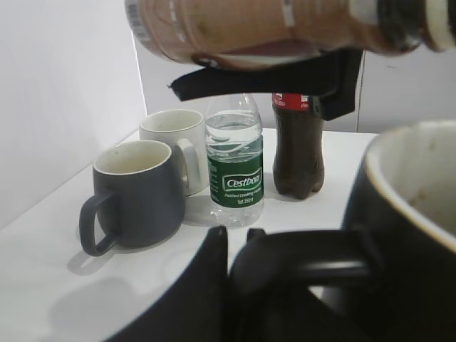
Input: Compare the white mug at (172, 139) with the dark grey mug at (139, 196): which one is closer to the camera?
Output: the dark grey mug
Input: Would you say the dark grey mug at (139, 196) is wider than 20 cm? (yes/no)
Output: no
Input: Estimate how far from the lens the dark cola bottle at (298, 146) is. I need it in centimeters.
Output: 39 cm
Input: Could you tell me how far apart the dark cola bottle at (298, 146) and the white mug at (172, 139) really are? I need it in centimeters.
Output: 14 cm
